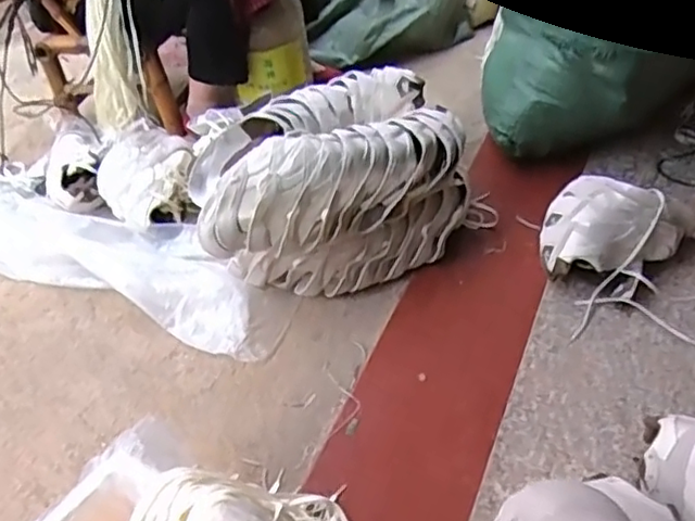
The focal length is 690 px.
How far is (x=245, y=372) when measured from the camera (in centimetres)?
107.7

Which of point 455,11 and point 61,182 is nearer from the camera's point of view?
point 61,182

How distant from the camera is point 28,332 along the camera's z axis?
1.19 metres

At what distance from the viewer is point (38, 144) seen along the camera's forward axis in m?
1.60

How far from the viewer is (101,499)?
2.467 ft

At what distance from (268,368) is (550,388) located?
42.5cm

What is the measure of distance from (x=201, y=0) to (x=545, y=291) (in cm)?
82.9

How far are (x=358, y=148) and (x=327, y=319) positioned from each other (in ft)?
0.94

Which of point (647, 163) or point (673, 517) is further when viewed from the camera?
point (647, 163)

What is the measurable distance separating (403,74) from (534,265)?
0.40 meters

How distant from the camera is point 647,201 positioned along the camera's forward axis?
1119mm

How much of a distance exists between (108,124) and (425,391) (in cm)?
99.9

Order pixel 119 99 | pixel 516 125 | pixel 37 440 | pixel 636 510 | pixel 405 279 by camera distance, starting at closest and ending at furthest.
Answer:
pixel 636 510 → pixel 37 440 → pixel 405 279 → pixel 516 125 → pixel 119 99

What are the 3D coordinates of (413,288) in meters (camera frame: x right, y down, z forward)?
(0.110, 0.046, 1.154)

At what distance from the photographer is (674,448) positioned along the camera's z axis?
2.689 feet

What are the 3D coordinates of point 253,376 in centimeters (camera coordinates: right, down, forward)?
(-14.6, 17.9, 107.3)

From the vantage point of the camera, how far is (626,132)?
1.35 metres

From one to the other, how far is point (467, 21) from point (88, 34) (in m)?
0.98

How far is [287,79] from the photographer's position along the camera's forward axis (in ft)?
4.90

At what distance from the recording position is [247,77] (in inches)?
57.95

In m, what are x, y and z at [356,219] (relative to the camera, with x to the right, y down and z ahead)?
(0.014, -0.063, 1.078)

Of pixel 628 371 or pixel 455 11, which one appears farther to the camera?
pixel 455 11

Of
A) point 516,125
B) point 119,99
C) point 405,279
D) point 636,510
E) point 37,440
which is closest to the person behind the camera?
point 636,510
